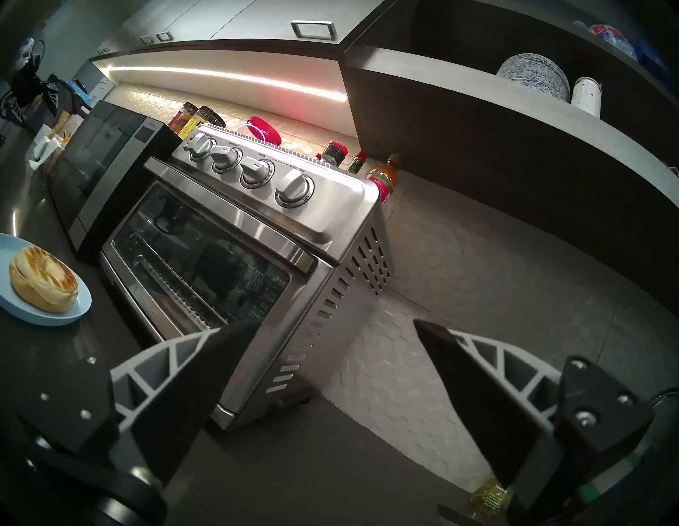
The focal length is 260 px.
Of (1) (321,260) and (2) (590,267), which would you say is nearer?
(1) (321,260)

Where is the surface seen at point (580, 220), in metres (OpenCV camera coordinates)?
(0.518, -0.077, 0.464)

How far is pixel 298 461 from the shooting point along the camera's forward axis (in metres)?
0.311

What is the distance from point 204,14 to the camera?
28.33 inches

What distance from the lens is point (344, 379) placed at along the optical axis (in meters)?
0.592

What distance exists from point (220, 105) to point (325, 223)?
1.104 metres

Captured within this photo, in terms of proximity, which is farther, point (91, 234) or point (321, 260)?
point (91, 234)

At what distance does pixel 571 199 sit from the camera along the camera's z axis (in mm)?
439

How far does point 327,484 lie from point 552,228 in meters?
0.687

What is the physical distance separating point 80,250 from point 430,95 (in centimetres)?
70.7

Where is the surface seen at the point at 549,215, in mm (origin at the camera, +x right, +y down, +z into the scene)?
(479, -93, 516)

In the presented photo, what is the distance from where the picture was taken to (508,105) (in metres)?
0.374

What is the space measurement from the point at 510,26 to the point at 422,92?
39.3 cm

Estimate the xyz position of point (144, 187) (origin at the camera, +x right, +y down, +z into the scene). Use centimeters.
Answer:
(-35.8, -13.1, 44.1)

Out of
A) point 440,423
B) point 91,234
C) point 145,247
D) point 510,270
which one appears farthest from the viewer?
point 510,270

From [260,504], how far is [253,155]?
1.357ft

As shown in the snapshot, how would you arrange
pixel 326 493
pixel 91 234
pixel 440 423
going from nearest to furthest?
pixel 326 493
pixel 91 234
pixel 440 423

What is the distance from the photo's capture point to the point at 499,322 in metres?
0.543

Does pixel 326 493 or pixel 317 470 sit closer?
pixel 326 493

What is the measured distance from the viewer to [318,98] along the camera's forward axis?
709 mm

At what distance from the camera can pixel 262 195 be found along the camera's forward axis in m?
0.321

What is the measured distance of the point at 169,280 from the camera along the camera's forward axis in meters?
0.330

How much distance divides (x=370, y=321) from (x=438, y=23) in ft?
2.738
